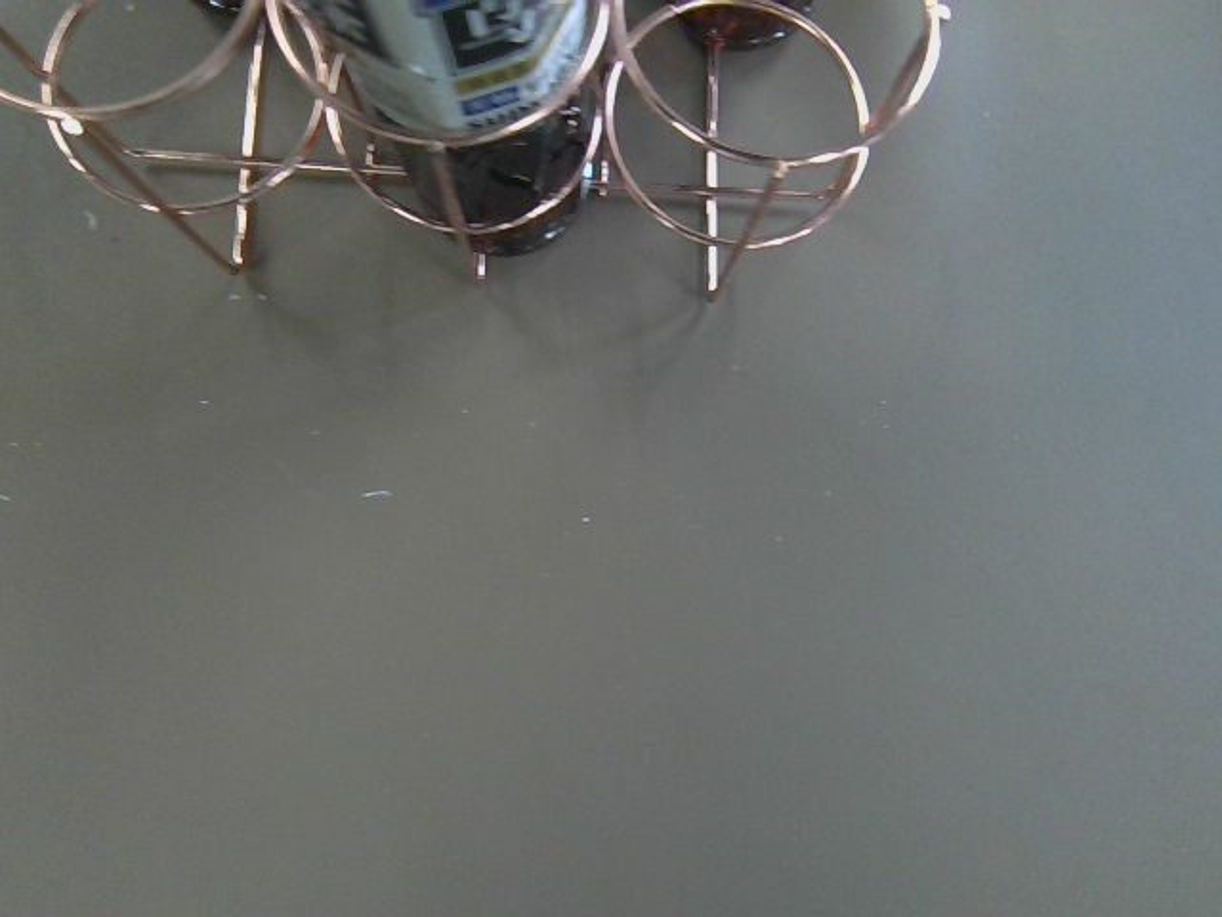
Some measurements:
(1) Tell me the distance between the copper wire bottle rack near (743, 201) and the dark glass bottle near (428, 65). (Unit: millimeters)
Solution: 185 millimeters
